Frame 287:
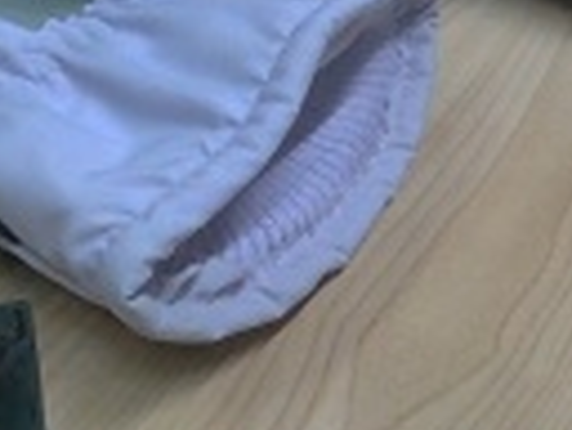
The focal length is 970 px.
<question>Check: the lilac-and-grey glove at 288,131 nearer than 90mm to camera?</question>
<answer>no</answer>
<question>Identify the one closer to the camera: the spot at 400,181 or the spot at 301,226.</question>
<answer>the spot at 301,226</answer>
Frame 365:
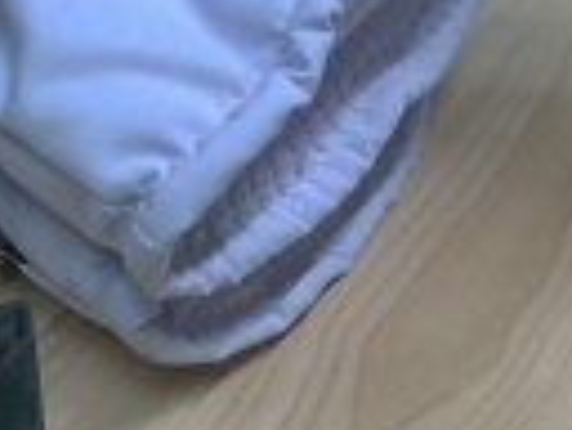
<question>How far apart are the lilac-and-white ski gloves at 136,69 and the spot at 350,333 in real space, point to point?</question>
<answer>about 63mm</answer>
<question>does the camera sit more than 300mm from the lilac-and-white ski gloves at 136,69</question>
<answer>no</answer>
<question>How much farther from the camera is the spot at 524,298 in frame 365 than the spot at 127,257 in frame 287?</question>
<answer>36mm</answer>
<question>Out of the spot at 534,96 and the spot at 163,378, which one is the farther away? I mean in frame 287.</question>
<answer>the spot at 534,96</answer>
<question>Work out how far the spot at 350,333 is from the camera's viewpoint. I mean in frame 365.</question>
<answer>about 177mm</answer>
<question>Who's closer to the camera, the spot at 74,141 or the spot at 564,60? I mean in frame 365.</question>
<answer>the spot at 74,141</answer>
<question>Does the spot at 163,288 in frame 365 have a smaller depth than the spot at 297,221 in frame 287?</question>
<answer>yes</answer>
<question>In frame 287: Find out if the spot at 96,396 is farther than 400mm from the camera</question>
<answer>no</answer>
